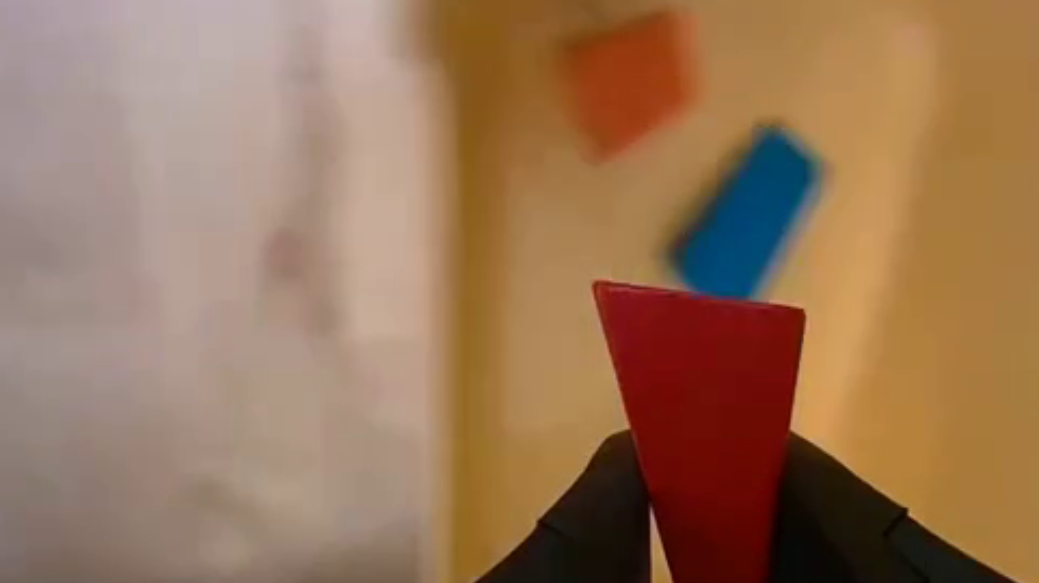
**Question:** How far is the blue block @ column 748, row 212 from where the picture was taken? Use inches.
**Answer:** Roughly 9.7 in.

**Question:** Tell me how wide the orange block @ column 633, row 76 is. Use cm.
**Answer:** 4.4 cm wide.

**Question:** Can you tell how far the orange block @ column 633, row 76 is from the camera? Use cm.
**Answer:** Looks like 22.4 cm.

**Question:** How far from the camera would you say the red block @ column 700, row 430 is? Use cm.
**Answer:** The camera is 8.0 cm from the red block @ column 700, row 430.

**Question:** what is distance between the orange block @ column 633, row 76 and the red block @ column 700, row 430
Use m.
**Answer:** It comes to 0.174 m.

